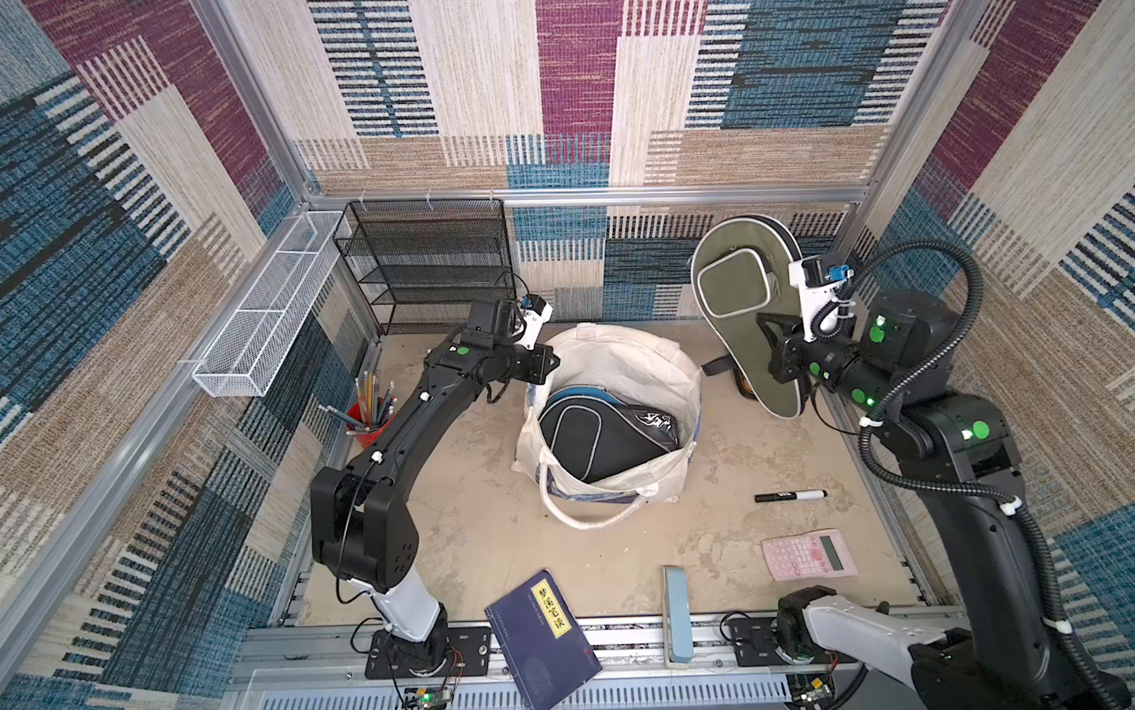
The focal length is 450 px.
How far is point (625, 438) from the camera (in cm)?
87.4
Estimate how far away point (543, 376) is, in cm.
74.1
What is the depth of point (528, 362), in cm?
74.1
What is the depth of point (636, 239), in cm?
107.6
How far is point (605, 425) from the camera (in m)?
0.876
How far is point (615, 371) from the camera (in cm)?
92.6
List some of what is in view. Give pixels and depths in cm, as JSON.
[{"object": "black wire mesh shelf", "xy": [446, 259], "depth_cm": 111.7}]
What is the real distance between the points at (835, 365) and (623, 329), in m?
0.410
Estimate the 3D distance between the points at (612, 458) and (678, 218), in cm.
57.5
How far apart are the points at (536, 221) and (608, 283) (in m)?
0.253
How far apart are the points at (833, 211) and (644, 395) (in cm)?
61.5
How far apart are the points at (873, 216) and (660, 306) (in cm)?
51.7
